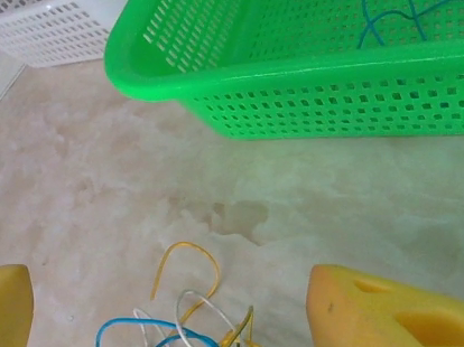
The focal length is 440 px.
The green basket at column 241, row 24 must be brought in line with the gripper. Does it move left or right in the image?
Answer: Left
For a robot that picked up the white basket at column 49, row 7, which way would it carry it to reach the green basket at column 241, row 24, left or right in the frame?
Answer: Right
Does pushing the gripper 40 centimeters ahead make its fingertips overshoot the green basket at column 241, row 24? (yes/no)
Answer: Yes
